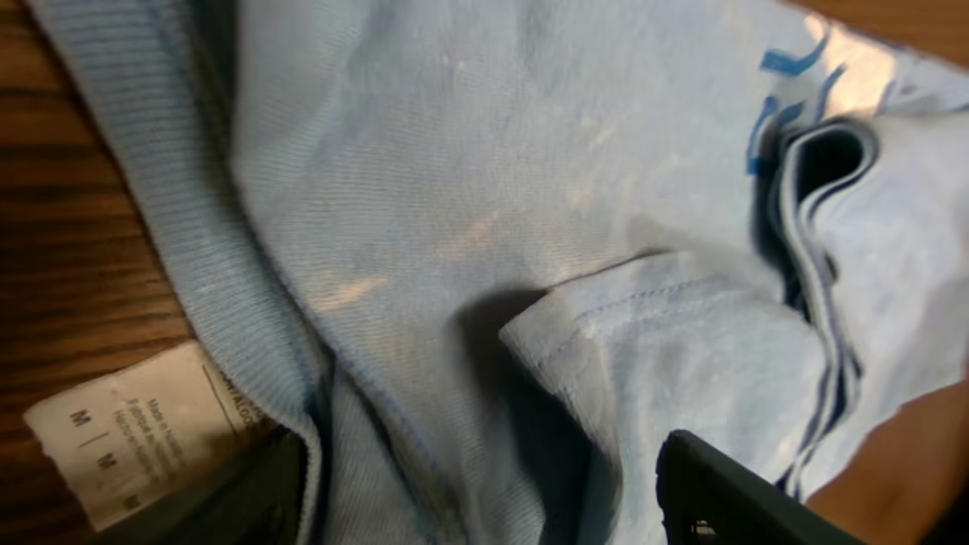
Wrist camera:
> Pushing the small tag located at [137, 432] from its right side in the image, would it travel toward the middle or the edge of the photo?
1. the edge 2. the middle
1
> If a pan meant to centre the small tag located at [137, 432] went the right way but far too far, which edge of the view would the small tag located at [137, 432] drift toward, left or right?
1. left 2. right
2
